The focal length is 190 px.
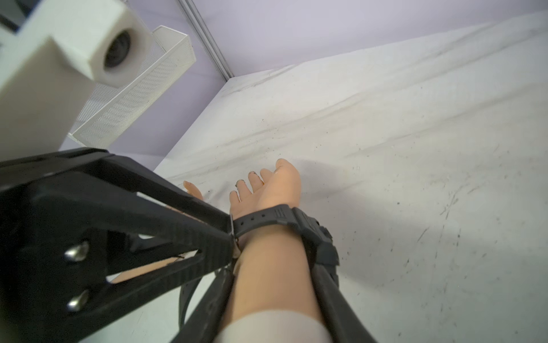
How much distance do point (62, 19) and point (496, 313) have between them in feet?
0.997

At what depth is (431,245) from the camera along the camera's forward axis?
189 mm

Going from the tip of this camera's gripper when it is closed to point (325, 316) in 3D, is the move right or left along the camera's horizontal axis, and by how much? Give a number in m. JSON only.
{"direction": "right", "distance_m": 0.020}

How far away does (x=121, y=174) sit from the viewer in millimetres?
107

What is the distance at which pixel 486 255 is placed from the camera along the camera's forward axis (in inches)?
6.66

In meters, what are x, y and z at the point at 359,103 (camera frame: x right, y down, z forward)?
(0.162, -0.110, 0.349)

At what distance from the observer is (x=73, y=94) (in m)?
0.086

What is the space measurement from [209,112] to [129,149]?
25.1 cm

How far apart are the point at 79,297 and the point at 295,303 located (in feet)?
0.276

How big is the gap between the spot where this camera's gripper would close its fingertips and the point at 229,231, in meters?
0.033

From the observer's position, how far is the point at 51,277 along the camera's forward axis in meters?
0.068

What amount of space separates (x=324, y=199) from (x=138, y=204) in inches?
9.03

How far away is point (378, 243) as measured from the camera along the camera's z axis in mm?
210

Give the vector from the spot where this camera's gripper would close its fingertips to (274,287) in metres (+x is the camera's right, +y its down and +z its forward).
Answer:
(0.001, -0.010, -0.026)

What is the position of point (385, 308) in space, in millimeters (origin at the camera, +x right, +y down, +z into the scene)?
(106, 121, 177)

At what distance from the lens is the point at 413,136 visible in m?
0.264

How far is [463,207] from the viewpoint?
196mm

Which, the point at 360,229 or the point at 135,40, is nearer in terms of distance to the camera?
the point at 135,40

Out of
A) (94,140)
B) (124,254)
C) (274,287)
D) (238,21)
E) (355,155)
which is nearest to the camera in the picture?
(274,287)

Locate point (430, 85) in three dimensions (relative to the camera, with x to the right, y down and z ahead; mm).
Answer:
(253, -122, 303)

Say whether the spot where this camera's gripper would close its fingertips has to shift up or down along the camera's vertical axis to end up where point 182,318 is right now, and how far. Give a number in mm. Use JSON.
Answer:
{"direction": "down", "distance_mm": 53}

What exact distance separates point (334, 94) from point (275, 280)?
1.287 ft

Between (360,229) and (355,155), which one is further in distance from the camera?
(355,155)

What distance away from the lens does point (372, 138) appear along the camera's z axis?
29.3cm

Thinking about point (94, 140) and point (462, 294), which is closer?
point (462, 294)

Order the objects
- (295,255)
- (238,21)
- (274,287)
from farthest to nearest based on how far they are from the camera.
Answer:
1. (238,21)
2. (295,255)
3. (274,287)

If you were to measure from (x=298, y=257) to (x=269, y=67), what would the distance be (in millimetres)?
660
